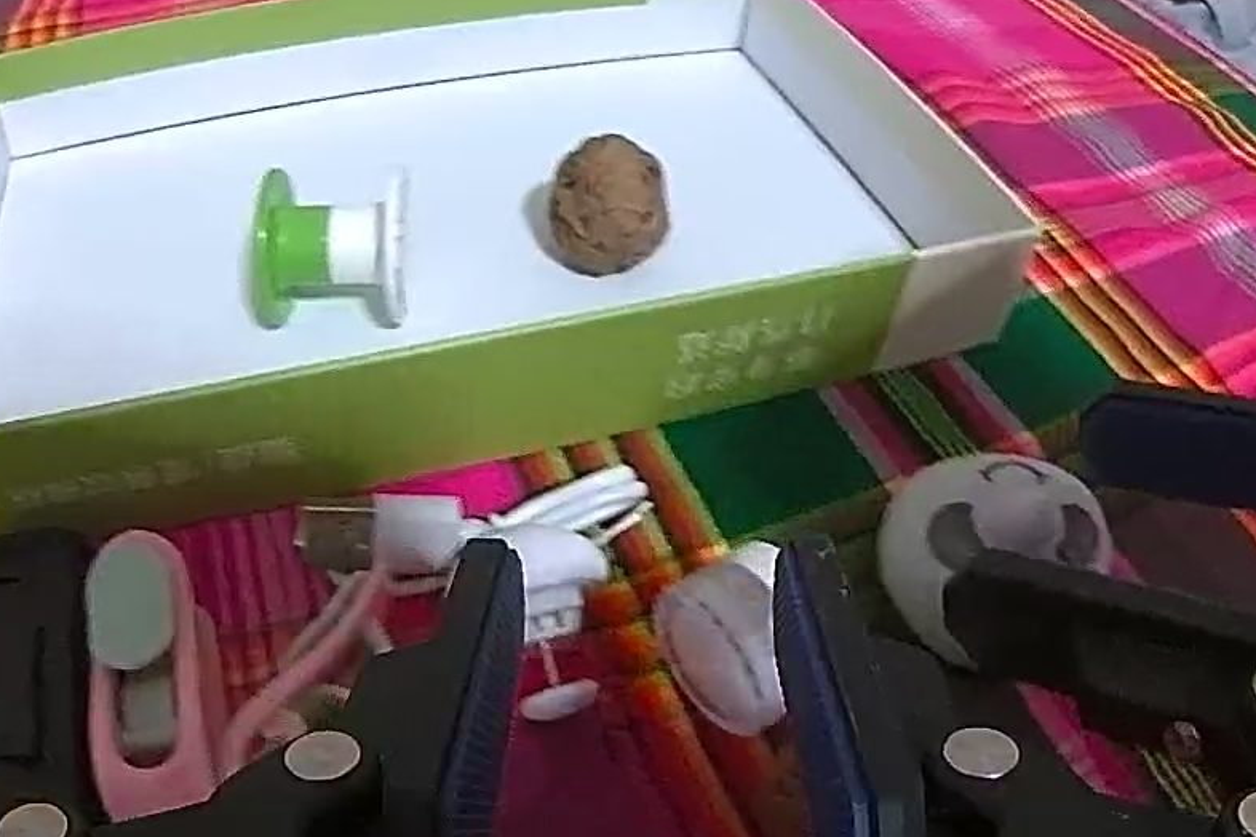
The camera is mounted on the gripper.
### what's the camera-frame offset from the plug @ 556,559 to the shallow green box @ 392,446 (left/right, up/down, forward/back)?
Left: 3.2 centimetres, up: 1.5 centimetres and forward: 2.2 centimetres.

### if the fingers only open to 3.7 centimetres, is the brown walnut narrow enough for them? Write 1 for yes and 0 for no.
1

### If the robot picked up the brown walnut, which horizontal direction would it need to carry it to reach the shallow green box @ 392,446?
Left.

